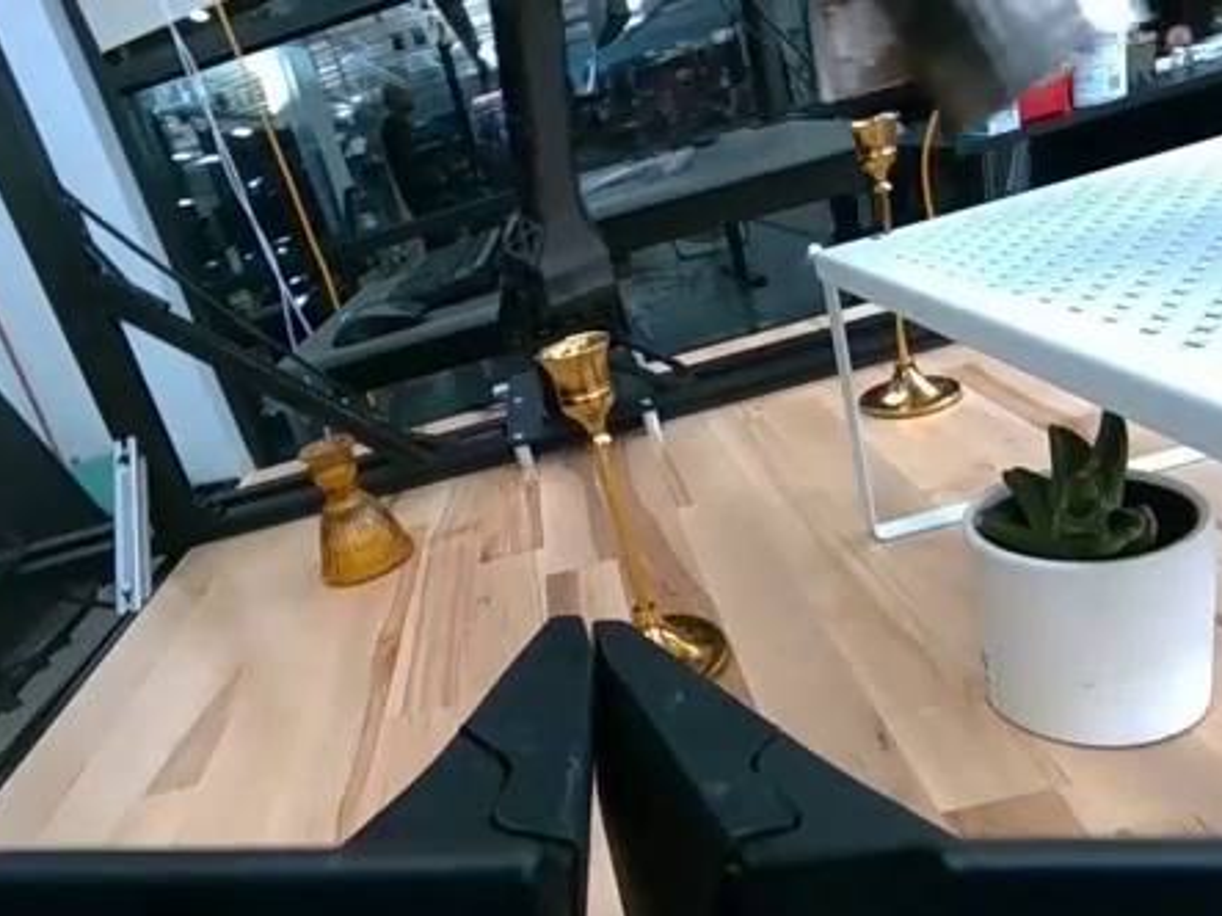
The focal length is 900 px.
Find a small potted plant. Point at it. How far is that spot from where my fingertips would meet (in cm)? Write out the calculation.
Where the fingertips would meet: pixel (604, 653), depth: about 10.9 cm
Small potted plant: pixel (1090, 539), depth: about 29.2 cm
Forward = object depth - fingertip depth = 29.2 - 10.9 = 18.3 cm
Right of the fingertips: about 17.8 cm
Down from the fingertips: about -0.6 cm
Total distance = sqrt(forward^2 + right^2 + down^2) = sqrt(18.3^2 + 17.8^2 + (-0.6)^2) = 25.5 cm
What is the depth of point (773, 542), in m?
0.514
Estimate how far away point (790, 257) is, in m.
3.401
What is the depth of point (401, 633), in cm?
54.0
